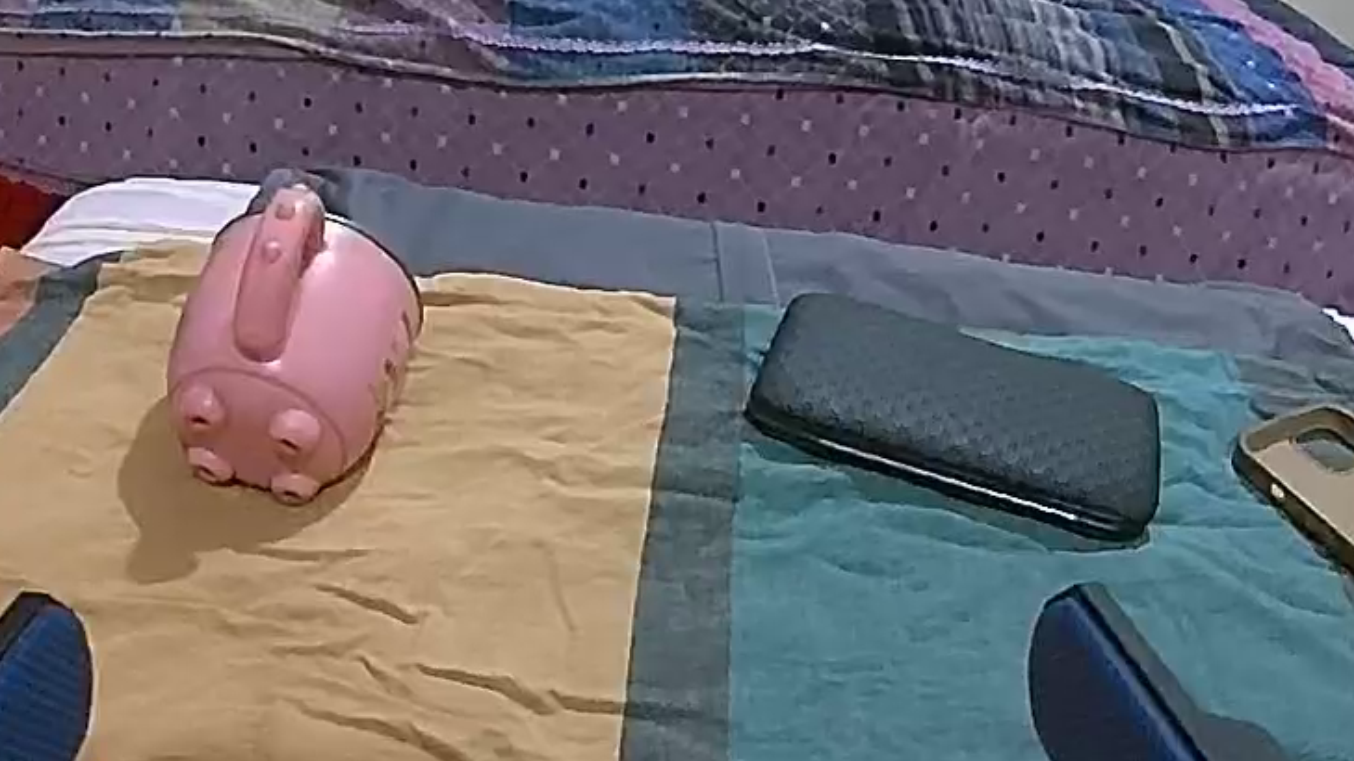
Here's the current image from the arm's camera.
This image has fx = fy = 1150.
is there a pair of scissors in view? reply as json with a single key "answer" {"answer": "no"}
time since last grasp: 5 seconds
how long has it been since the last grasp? it's been 5 seconds since the last grasp.
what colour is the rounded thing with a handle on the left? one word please pink
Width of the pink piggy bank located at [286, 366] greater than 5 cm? yes
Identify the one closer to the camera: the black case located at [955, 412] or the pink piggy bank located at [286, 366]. the pink piggy bank
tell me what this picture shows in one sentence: a pink object with a handle and little feet, a dark textured case and part of a phone case lie on a patchwork cloth, with gripper tips at the bottom edge.
